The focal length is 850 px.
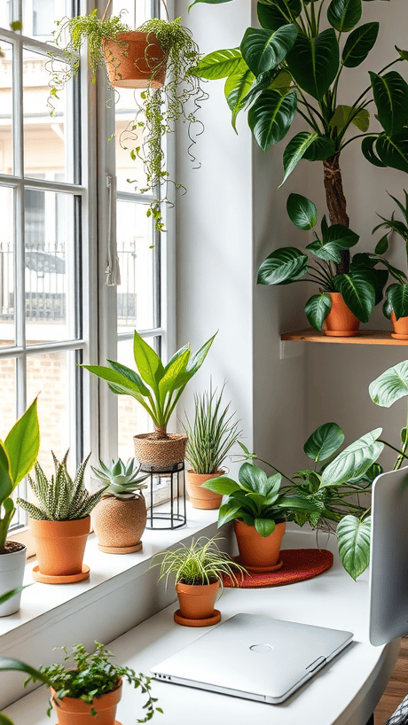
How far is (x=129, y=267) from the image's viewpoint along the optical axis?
8.37 ft

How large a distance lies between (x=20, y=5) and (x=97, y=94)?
14.8 inches

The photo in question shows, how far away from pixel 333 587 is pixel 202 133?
56.7 inches

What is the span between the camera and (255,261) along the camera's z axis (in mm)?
2692

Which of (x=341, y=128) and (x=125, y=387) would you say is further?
(x=341, y=128)

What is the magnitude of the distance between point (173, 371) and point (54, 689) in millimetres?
1007

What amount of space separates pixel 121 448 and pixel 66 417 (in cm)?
28

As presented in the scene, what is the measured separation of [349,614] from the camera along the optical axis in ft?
6.81

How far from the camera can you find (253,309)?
2.70m

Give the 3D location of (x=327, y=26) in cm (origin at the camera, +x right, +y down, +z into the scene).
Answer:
(47, -128, 319)

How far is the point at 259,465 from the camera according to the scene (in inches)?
112

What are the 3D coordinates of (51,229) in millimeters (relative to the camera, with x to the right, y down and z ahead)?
(-390, -343, 2162)

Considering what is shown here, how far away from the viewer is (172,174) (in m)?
2.75

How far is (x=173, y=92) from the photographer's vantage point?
239 centimetres

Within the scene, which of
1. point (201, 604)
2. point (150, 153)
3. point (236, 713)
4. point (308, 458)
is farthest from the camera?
point (308, 458)

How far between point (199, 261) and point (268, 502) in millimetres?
832

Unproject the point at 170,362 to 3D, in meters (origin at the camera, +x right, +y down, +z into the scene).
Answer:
(-0.09, 0.00, 2.31)

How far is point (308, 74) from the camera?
7.76ft

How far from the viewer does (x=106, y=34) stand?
2110 millimetres

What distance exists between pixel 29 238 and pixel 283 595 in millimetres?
1114

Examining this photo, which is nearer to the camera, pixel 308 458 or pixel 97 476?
pixel 97 476

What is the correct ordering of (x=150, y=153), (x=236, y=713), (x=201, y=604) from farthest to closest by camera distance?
(x=150, y=153) > (x=201, y=604) > (x=236, y=713)

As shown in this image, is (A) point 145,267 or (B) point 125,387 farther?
(A) point 145,267
